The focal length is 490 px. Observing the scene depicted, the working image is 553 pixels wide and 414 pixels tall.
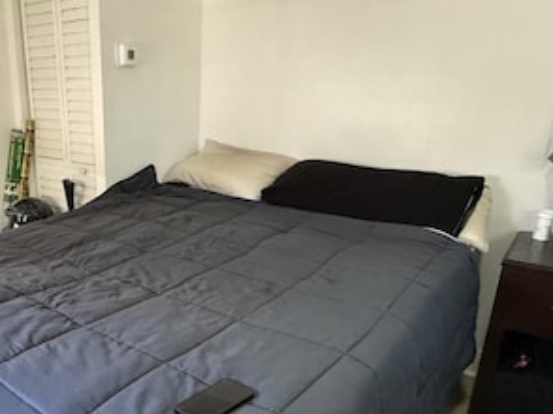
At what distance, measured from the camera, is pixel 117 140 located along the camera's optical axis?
2.53 m

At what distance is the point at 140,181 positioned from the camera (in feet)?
8.46

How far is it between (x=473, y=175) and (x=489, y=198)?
0.13 metres

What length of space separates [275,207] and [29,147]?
1.57m

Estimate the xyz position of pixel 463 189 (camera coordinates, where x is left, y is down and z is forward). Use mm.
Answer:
(-697, -54, 2181)

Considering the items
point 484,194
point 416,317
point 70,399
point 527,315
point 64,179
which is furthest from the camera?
point 64,179

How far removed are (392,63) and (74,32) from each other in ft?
5.11

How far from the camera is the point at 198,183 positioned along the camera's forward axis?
8.55ft

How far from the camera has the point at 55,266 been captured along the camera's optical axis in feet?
4.77

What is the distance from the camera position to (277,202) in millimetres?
2402

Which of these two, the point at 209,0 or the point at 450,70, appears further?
the point at 209,0

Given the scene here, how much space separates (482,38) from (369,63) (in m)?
0.45

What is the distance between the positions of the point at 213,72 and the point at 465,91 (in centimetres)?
134

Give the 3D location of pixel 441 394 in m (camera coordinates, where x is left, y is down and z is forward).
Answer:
(-0.50, 0.61, 1.68)

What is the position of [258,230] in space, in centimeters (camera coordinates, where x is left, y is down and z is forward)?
(9, 10, 200)

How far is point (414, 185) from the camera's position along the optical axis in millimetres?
2244

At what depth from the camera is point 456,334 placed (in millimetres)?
1771

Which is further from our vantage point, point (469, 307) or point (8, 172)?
point (8, 172)

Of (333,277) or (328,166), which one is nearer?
(333,277)

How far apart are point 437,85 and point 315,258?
109 centimetres

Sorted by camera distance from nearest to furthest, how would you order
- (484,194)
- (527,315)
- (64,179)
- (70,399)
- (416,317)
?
(70,399) → (416,317) → (527,315) → (484,194) → (64,179)

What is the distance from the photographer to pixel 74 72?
249cm

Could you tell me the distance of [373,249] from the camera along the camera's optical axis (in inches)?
73.0
